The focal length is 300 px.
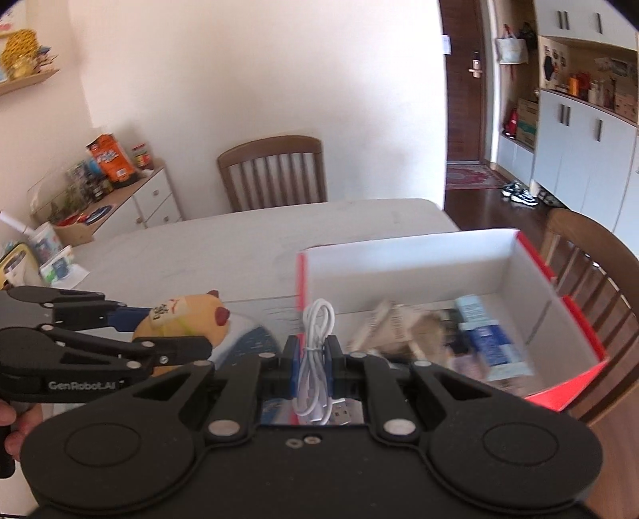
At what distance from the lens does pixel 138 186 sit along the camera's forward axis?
1030mm

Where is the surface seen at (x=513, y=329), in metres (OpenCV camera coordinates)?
(0.266, 0.075, 0.327)

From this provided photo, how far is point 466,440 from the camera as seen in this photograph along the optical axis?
0.156 ft

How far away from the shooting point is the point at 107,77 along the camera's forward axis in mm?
903

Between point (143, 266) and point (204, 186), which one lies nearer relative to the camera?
point (143, 266)

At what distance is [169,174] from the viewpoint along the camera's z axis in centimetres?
125.8

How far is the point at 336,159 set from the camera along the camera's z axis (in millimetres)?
1231

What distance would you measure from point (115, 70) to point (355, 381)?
155.2 centimetres

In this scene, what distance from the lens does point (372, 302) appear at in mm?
386

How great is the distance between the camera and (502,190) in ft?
7.008

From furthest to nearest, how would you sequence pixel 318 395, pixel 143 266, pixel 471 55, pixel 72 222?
pixel 471 55 → pixel 72 222 → pixel 143 266 → pixel 318 395

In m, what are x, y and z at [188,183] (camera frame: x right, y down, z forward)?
(-0.598, -0.429, 1.290)

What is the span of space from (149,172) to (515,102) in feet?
9.797

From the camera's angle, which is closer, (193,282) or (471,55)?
(193,282)

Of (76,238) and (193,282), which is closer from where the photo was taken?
(193,282)

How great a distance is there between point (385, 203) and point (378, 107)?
707mm

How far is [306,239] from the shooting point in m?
0.558

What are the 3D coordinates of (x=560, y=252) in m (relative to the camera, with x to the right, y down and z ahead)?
(1.667, -0.139, 1.490)

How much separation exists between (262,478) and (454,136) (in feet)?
10.641

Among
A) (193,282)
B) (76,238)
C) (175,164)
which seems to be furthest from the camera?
(175,164)

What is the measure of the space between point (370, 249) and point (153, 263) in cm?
48.1

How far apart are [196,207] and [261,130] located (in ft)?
1.667

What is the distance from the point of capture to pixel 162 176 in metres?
1.203
